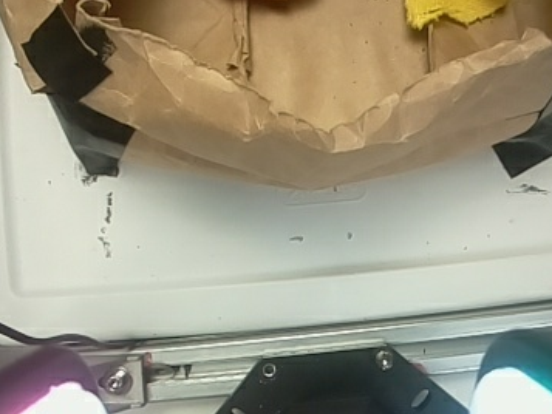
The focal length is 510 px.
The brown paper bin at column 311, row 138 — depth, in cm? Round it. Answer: 15
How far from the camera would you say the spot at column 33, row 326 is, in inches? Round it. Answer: 11
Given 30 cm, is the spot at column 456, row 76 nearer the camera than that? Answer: yes
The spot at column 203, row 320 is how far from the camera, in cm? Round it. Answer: 28
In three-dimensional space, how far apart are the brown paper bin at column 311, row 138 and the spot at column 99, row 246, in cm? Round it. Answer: 18
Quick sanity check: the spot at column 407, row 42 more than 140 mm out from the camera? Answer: yes
